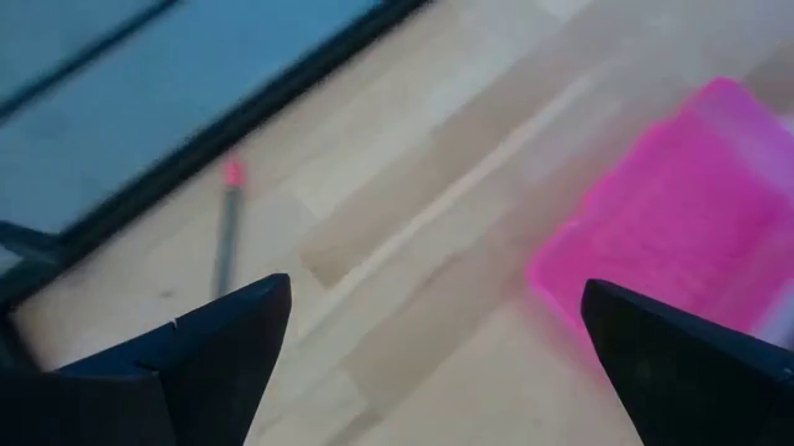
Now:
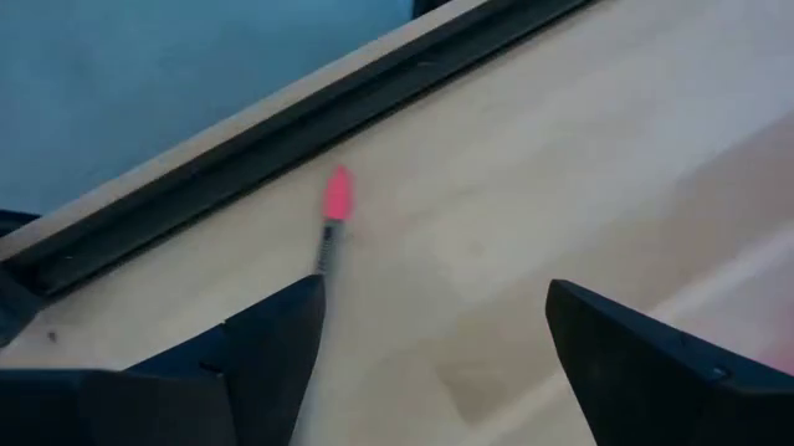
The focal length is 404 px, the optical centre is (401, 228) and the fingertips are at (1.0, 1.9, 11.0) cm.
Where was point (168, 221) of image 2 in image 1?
[131, 208]
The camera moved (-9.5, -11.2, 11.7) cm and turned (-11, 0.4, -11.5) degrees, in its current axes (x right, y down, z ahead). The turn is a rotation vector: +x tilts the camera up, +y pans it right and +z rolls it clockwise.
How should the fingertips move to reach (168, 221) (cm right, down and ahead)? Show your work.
In image 1: (131, 208)
Lens distortion: small
Corrected for the turn = (131, 208) rotated by (11, -0.4, 11.5) degrees = (133, 72)
Disparity in y = 72 - 221 = -149 px
Pixels from centre = 72 - 228 = -156 px
Depth = (focal length × move down - pixels from centre × move ahead) / disparity = (404 × (-11.2) - (-156) × 11.7) / (-149) = (-4524.8 - (-1825.2)) / (-149) = -2699.6 / (-149) = 18.1 cm
Right of the camera = (x - centre x) × depth / focal length = (168 - 401) × 18.1 / 404 = -10.4 cm
Down from the camera = (y - centre y) × depth / focal length = (221 - 228) × 18.1 / 404 = -0.3 cm
From the fingertips = (right, down, depth) - fingertips = (-10.4, -0.3, 18.1) - (1.0, 1.9, 11.0) = (-11.4, -2.2, 7.1) cm
Is that point where the fingertips would close? no
